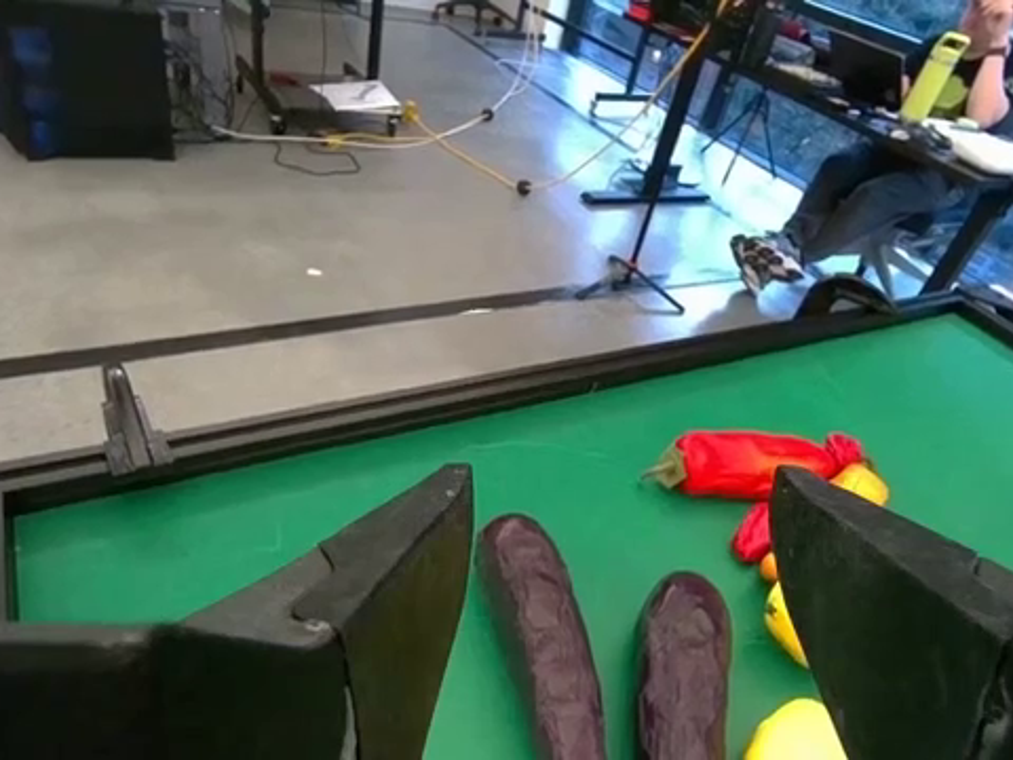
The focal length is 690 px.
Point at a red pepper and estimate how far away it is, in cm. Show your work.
Pixel: (716, 463)
Edges: (659, 463), (843, 467)
Size in pixels = sqrt((843 - 659)^2 + (467 - 463)^2) = 184 px
True size ≈ 11.6 cm
Distance = focal length * true size / size in pixels = 690 * 11.6 / 184 = 43.5 cm
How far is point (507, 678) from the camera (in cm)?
29.1
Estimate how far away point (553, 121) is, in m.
3.441
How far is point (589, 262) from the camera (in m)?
2.377
